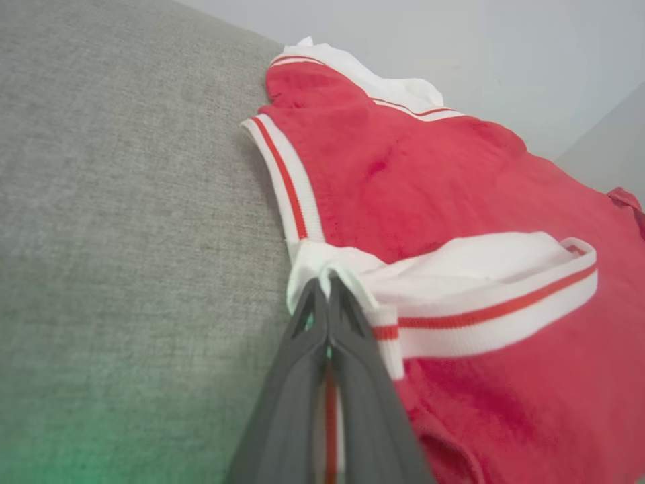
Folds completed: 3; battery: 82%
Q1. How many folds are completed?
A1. 3 folds

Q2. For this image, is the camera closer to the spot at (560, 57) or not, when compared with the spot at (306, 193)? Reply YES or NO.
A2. NO

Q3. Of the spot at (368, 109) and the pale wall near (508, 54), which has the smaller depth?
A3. the spot at (368, 109)

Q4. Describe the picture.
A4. A dark gripper is pinching the white, striped edge of a red garment that lies on a gray fabric surface, with a pale wall behind.

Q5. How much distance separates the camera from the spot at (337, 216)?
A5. 5.1 inches

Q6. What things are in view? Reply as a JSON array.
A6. ["red garment with white striped trim", "gripper", "gray fabric surface", "pale wall"]

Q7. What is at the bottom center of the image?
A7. It is a dark gray two-fingered gripper.

